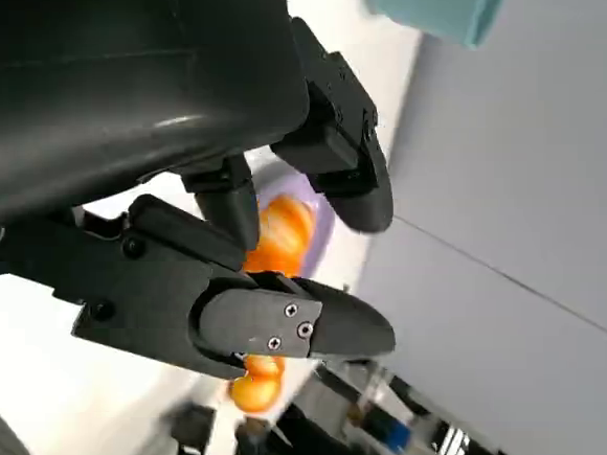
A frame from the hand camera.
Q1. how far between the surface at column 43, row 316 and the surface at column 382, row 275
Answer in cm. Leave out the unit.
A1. 53.5

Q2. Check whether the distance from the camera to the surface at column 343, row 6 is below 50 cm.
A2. yes

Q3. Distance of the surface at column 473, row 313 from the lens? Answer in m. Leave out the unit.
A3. 0.597

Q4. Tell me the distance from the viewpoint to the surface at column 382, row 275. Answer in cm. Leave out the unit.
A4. 67.9

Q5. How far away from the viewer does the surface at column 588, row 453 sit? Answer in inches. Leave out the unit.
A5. 22.4

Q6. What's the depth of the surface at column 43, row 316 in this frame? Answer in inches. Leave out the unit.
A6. 8.5

